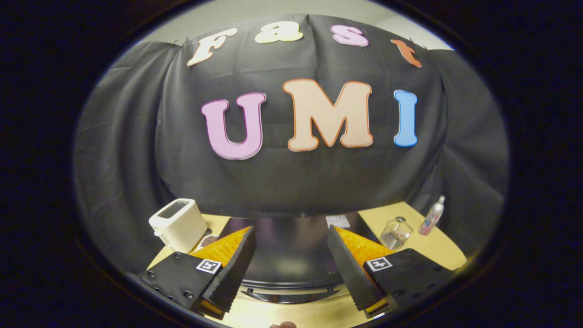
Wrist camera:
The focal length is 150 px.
Operator: What's the distance between the spot at (317,189) and the black cloth wall @ (291,177) (cm)? Answer in JSON.
Robot: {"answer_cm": 12.3}
Operator: Quick sanity check: the black cloth wall @ (291,177) more than 100 centimetres out from the camera? Answer in JSON.
Robot: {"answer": false}
Operator: What is the distance between the camera and the spot at (383,80) (cm)? Answer in JSON.
Robot: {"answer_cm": 45.3}
Operator: Can you tell me which is farther away, the spot at (238,140) or the spot at (182,232)? Answer in JSON.
Robot: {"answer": "spot at (238,140)"}
Operator: what is distance of the spot at (271,76) to the camera
[cm] Answer in JSON.
Robot: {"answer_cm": 47.5}
Operator: What's the 3D distance the spot at (248,116) to the spot at (383,80) (cm)? Answer in JSON.
Robot: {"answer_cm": 61.3}
Operator: How far is the spot at (182,232) away from the spot at (271,76) (cm)? Answer in JSON.
Robot: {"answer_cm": 71.8}
Operator: depth of the spot at (317,189)
[cm] Answer in JSON.
Robot: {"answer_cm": 62.4}
